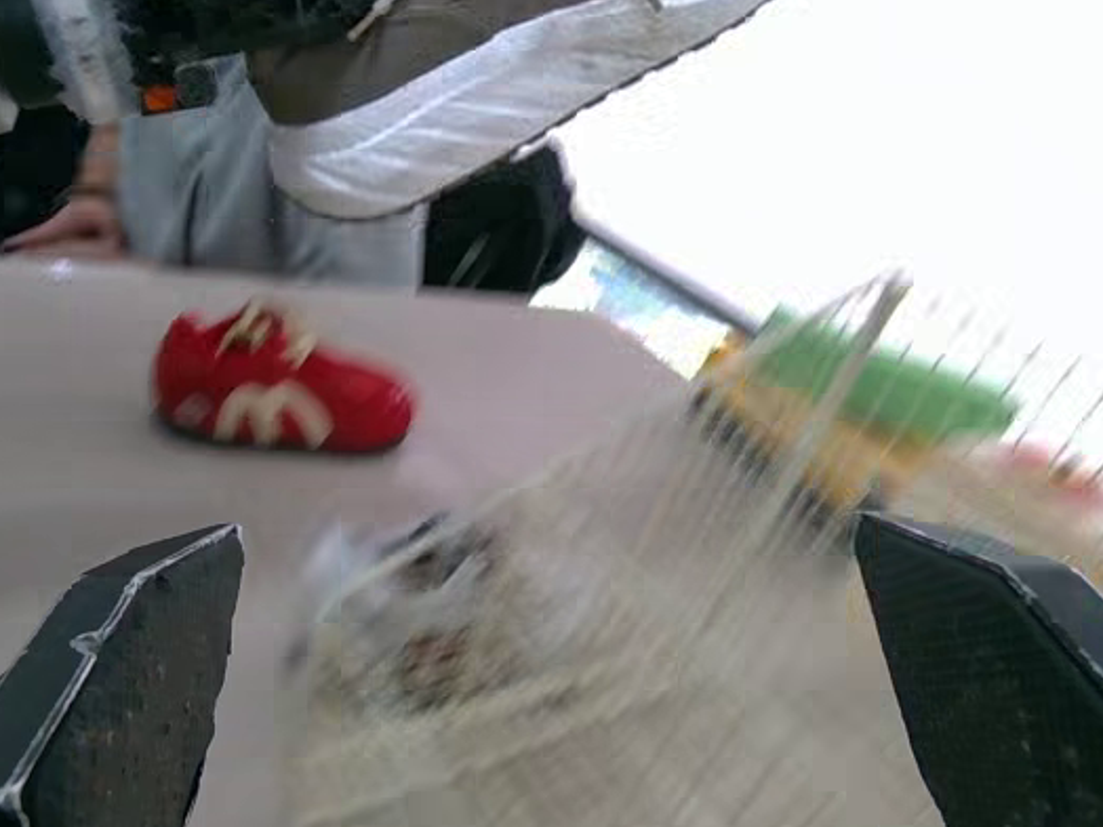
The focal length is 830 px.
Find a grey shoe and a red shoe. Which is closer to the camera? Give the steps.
Grey shoe: pixel (487, 45), depth ≈ 32.3 cm
Red shoe: pixel (245, 379), depth ≈ 46.2 cm
Compare the depths: 32.3 < 46.2
Closer to the camera: grey shoe
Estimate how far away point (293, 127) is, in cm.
32.9
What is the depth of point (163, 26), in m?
0.296
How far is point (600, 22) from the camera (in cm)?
32.3
